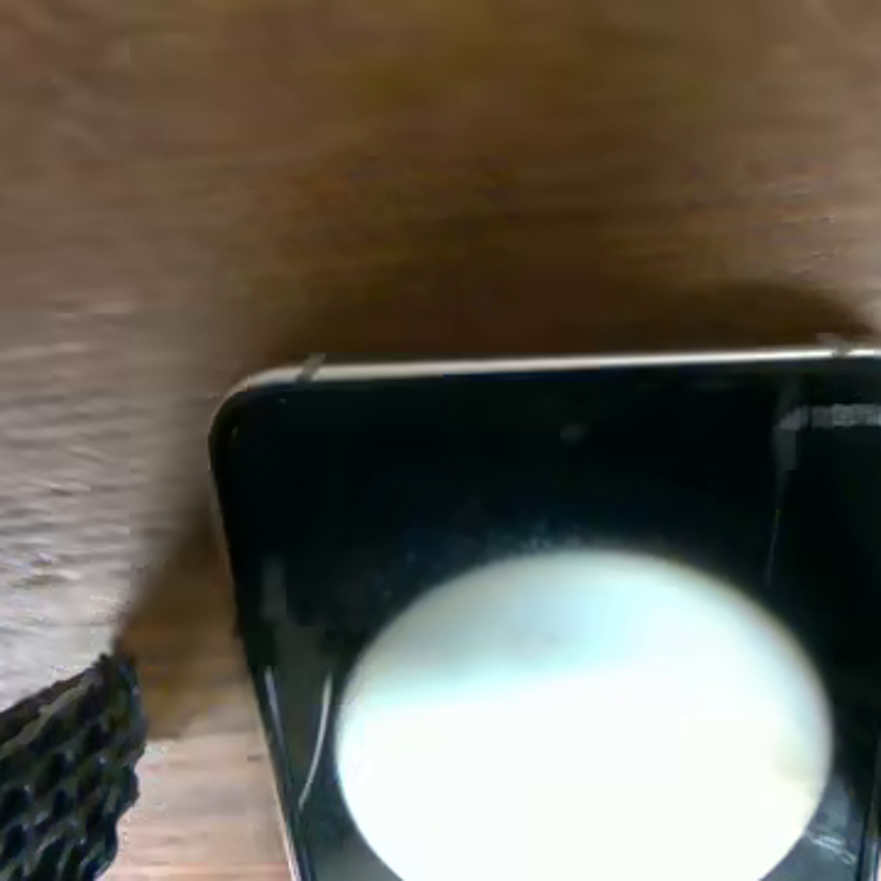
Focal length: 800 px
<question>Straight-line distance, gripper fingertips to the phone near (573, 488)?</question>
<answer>About 1.4 in.</answer>
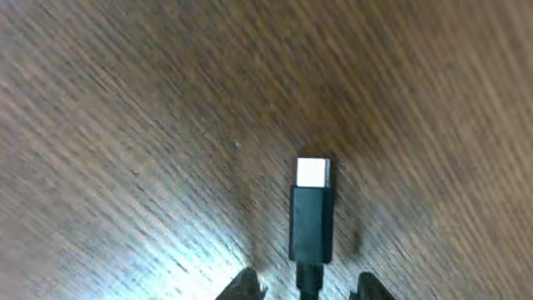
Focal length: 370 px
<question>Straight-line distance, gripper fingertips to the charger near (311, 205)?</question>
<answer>About 0.9 in.</answer>
